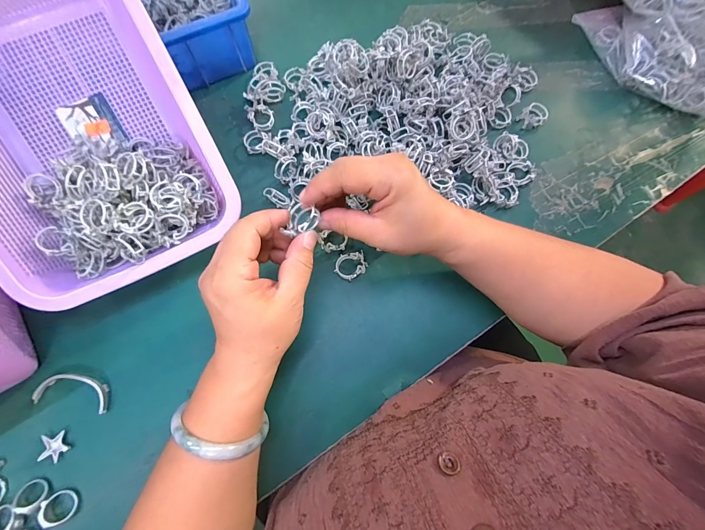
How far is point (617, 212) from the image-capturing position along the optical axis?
338mm

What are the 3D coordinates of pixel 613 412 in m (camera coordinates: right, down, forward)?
(0.145, 0.082, 0.176)

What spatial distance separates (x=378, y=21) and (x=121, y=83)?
303mm

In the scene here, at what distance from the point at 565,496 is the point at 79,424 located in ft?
1.210

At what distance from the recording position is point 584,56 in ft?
1.278

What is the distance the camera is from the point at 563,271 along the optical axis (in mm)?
255

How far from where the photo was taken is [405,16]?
0.402 meters

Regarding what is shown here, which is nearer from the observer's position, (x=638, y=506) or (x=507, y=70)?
(x=638, y=506)

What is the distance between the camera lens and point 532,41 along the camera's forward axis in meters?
0.399

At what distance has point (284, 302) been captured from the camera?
21.5cm

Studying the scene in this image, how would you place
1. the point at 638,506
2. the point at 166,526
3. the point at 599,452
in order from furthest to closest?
the point at 166,526, the point at 599,452, the point at 638,506

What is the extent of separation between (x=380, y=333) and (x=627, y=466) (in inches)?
7.34

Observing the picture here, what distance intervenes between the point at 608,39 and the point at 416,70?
0.814ft

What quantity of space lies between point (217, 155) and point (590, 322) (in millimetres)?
338

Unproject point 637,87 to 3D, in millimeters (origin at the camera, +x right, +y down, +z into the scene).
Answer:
(331, -206, 368)

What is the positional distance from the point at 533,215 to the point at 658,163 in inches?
6.32

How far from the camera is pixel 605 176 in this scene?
0.346 metres

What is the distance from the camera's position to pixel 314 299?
12.37 inches

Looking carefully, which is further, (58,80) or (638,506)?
(58,80)

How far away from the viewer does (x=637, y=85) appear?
365 millimetres

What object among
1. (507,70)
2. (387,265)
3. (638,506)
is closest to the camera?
(638,506)

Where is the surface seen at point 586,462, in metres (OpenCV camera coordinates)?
(0.119, 0.101, 0.161)

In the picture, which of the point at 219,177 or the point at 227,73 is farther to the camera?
the point at 227,73
